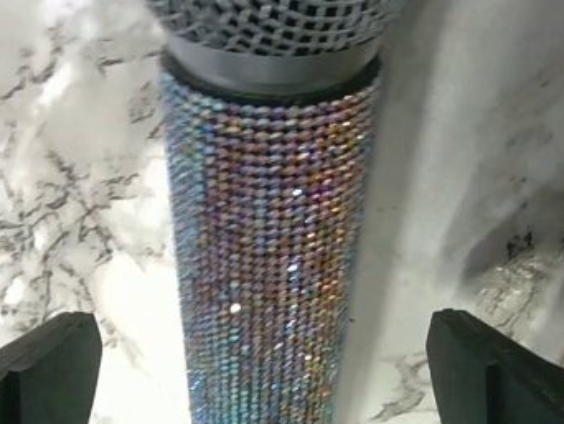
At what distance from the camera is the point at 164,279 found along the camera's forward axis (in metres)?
0.197

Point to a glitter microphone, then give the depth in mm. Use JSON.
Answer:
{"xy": [269, 253], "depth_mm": 119}

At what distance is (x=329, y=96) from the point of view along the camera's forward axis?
0.103 metres

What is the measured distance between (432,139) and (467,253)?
30 mm

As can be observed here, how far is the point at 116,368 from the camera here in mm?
234

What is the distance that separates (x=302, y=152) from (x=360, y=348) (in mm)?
91

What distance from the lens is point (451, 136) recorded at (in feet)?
0.450

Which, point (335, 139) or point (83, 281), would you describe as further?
point (83, 281)

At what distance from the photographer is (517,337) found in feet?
0.520

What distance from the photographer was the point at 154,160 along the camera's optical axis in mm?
172

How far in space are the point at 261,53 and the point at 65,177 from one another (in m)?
0.112

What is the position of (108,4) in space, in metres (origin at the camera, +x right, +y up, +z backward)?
(-0.040, 0.048, -0.151)

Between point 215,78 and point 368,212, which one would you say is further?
point 368,212

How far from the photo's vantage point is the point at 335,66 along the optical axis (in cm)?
10.0

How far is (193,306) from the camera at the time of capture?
0.445 feet

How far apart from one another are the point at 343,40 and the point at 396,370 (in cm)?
11.3

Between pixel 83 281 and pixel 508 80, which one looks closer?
pixel 508 80

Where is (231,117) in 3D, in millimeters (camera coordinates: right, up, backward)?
(-8, 15, -102)
